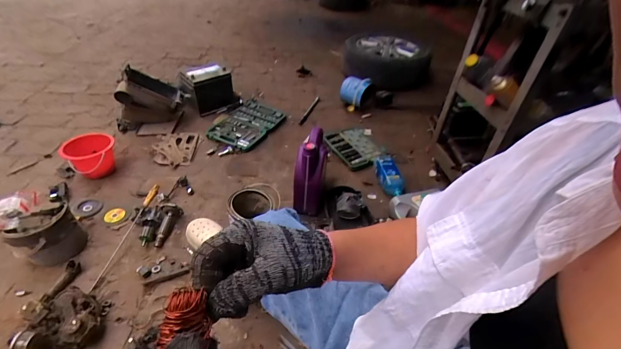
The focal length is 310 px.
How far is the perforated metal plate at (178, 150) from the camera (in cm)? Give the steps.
Edges: (151, 146), (197, 146)
Physical size ≈ 20.5 cm
Apparent size = 197 − 151 = 46 px
Depth = focal length × physical size ÷ apparent size = 310 × 20.5 ÷ 46 = 138.2 cm
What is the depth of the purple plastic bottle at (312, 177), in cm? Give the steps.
Edges: (316, 127), (303, 214)
Physical size ≈ 31.5 cm
Apparent size = √((316 − 303)² + (214 − 127)²) = 88 px
Depth = focal length × physical size ÷ apparent size = 310 × 31.5 ÷ 88 = 111.0 cm
